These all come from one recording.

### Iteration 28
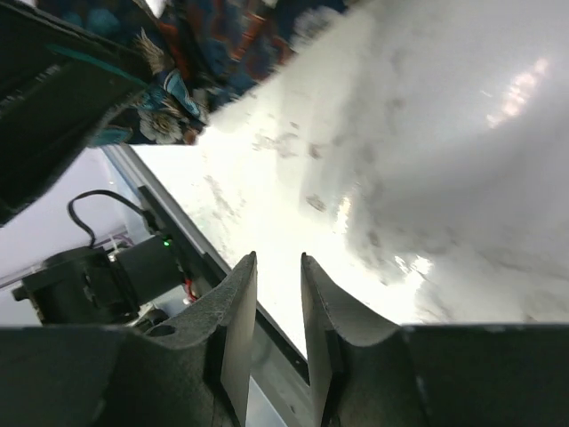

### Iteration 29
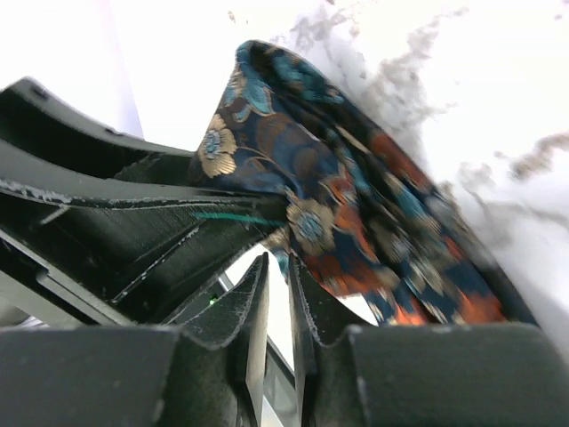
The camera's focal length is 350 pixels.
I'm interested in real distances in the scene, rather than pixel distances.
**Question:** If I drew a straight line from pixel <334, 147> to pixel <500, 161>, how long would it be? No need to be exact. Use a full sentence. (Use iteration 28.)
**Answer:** Pixel <334, 147> and pixel <500, 161> sit about 6 centimeters from each other.

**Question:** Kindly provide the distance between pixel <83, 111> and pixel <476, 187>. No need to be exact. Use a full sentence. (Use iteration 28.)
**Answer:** Pixel <476, 187> lies at a distance from pixel <83, 111> of about 13 centimeters.

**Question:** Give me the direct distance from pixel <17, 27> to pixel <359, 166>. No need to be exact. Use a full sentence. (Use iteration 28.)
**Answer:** Measured point to point, pixel <17, 27> and pixel <359, 166> are 12 centimeters apart.

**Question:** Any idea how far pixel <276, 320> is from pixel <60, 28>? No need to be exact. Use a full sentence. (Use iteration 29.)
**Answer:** The distance of pixel <276, 320> from pixel <60, 28> is about 44 centimeters.

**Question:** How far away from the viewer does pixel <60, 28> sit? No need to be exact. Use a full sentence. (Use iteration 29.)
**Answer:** Along the camera's viewing axis, pixel <60, 28> is 43 centimeters out.

